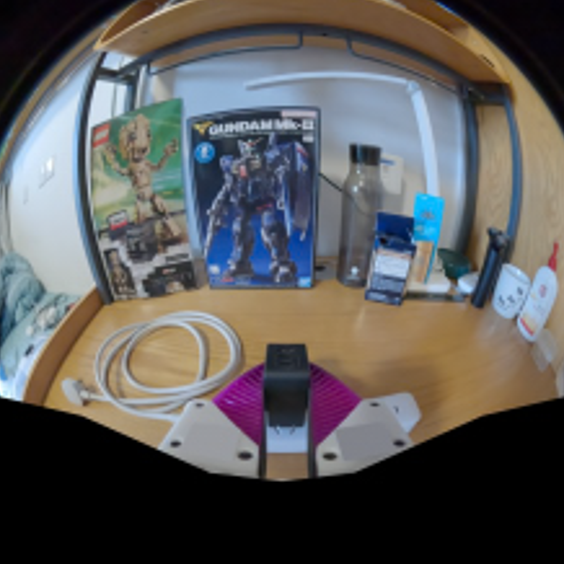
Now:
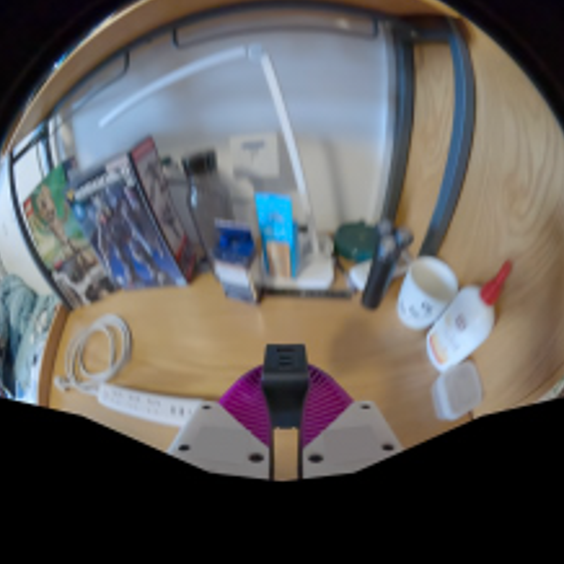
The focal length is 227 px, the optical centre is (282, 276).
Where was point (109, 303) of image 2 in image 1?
[185, 300]
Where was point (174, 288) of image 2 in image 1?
[294, 289]
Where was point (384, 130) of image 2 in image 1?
[459, 173]
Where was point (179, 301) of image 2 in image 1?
[306, 301]
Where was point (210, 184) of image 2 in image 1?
[373, 178]
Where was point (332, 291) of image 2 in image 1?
[450, 294]
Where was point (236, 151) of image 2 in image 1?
hidden
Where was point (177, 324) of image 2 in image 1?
[313, 323]
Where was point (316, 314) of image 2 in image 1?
[449, 311]
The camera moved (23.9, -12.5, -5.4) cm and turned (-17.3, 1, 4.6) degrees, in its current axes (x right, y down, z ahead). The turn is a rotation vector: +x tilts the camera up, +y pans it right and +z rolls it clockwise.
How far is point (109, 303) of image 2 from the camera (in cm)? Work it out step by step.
In image 1: (185, 300)
Lens distortion: too large to triangulate
Depth ≈ 42.9 cm
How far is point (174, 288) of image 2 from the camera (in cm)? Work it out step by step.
In image 1: (294, 289)
Lens distortion: too large to triangulate
Depth ≈ 44.9 cm
